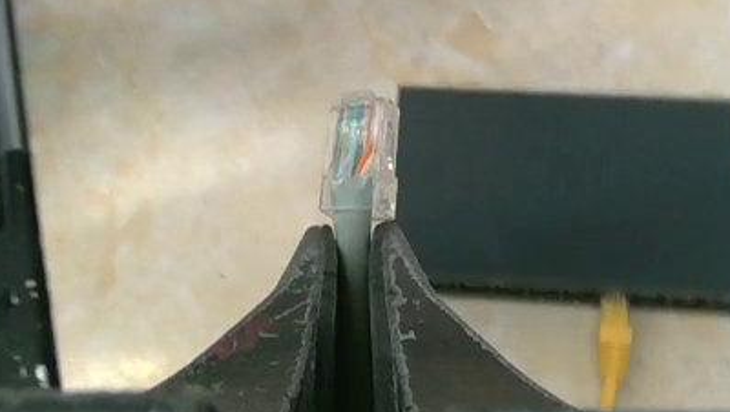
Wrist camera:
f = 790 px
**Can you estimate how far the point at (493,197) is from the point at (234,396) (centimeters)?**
about 28.1 centimeters

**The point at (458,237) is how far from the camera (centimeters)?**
about 33.9 centimeters

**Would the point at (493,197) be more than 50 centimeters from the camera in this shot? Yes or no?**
no

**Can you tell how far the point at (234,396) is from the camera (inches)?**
about 2.9 inches

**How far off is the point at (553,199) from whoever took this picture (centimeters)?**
about 34.3 centimeters

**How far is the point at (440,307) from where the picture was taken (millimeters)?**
about 104 millimeters

